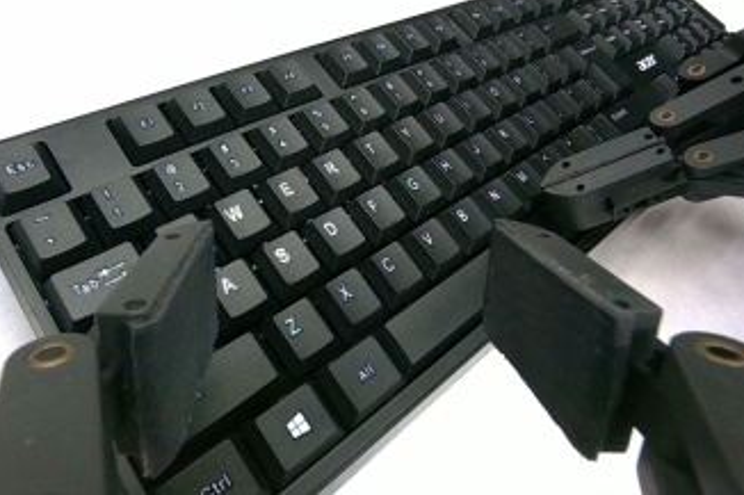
Q: Please give distance of the key located at <361, 379> from the keyboard located at <350, 151>. (in centimeters)
A: 8.0 cm
Q: Set the gripper width for the key located at <361, 379>: how wide is it? (in centimeters)
A: 2.0 cm
